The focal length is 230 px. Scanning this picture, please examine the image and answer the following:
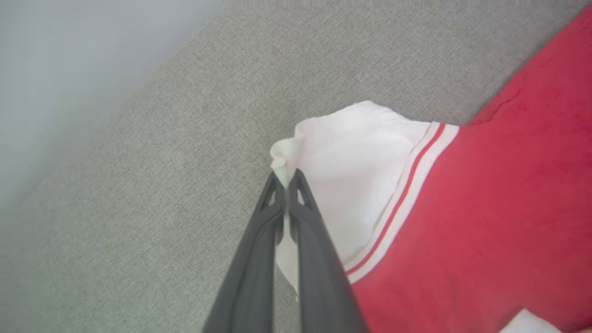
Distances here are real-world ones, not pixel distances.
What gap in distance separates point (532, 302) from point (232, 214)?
9.00 inches

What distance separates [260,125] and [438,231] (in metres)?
0.16

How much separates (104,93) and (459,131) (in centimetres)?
45.2

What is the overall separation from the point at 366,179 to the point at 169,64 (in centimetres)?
21.8

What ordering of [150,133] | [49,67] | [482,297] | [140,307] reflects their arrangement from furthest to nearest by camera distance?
[49,67] > [150,133] > [140,307] > [482,297]

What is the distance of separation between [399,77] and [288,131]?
102 millimetres

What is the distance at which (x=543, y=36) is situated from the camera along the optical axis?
0.18 m

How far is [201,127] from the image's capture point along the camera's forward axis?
0.660 ft

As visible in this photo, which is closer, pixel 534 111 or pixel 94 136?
pixel 534 111

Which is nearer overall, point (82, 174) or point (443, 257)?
point (443, 257)

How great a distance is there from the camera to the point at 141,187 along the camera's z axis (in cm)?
19.8

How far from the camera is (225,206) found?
18.2 centimetres

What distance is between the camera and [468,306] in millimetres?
151

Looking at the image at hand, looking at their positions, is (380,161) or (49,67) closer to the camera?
(380,161)

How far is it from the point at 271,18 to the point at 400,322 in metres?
0.28

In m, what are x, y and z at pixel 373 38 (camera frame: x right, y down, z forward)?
(0.068, -0.105, 0.196)

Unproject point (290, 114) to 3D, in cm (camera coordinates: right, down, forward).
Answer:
(-0.4, -3.7, 19.1)

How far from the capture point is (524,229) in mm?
154

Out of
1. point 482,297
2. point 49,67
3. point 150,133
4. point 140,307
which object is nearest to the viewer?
point 482,297

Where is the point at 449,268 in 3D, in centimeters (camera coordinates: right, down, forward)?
(10.9, 7.8, 15.5)

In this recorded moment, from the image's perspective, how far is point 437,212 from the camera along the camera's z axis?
0.16 meters

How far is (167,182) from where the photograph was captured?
0.639 feet

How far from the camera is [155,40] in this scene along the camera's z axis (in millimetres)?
319
